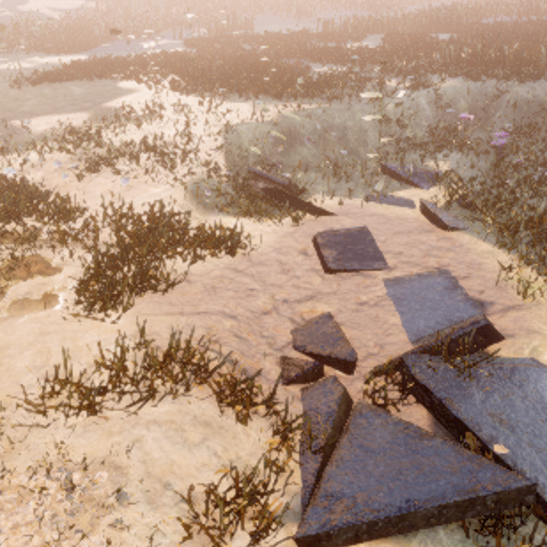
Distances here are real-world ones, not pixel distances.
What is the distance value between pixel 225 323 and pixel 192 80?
1303 centimetres

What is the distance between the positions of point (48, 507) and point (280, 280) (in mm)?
4851

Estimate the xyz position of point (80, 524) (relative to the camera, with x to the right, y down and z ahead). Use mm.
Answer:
(-1585, 2040, 4682)

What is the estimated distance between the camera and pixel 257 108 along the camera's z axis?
14.9 metres

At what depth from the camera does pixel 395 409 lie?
623cm

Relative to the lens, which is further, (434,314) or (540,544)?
(434,314)

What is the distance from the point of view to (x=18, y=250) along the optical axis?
9164 millimetres

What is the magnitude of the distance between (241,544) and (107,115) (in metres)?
14.2

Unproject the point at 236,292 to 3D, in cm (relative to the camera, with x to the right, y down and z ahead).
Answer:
(-57, 27, 848)

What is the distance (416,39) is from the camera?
2511 cm

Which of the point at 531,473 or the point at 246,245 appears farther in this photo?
the point at 246,245

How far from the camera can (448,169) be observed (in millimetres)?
13283

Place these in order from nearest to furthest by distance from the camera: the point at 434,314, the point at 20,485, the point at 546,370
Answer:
the point at 20,485, the point at 546,370, the point at 434,314

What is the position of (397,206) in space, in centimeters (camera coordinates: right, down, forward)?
(245, -137, 1133)

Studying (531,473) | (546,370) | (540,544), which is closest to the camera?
(540,544)

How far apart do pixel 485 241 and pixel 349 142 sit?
525 centimetres

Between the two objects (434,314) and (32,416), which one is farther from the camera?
(434,314)

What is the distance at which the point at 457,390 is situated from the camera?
606cm

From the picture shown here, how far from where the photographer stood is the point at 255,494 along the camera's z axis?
4747 mm

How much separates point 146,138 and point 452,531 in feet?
36.3

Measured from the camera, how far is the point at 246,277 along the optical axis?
8.91 meters

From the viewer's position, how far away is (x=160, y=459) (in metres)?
5.34

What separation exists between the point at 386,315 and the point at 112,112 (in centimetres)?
1207
